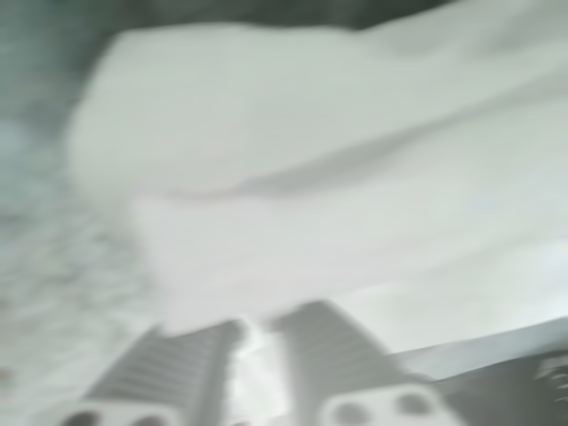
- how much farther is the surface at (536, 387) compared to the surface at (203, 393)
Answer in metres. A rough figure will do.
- It's 0.18 metres deeper.
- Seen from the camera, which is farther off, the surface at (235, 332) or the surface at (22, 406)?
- The surface at (22, 406) sits farther back.
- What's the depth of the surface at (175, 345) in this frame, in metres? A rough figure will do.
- I'd say 0.09 metres.
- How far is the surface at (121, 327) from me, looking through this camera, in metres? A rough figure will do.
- About 0.11 metres.
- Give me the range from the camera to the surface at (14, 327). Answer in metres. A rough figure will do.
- The surface at (14, 327) sits about 0.10 metres away.
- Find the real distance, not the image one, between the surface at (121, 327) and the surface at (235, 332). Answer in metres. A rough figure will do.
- About 0.03 metres.
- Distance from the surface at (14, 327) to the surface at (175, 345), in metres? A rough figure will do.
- About 0.04 metres, straight-line.
